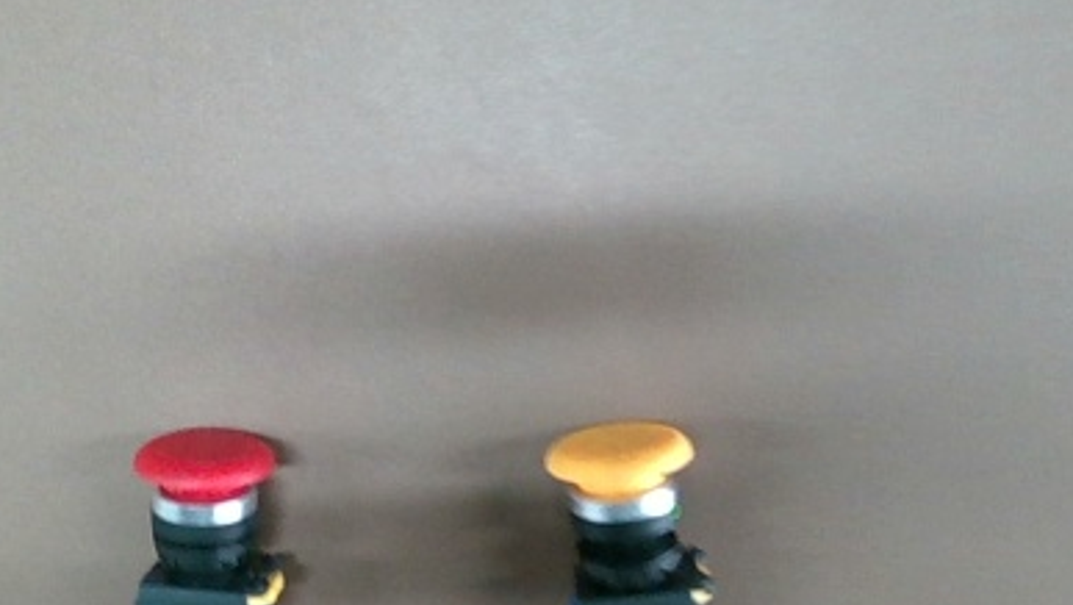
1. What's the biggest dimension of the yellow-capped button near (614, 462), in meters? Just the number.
0.038
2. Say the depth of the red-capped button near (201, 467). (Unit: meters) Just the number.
0.292
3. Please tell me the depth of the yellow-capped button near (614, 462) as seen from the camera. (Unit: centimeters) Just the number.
28.5
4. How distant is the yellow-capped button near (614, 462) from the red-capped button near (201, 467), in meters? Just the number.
0.111
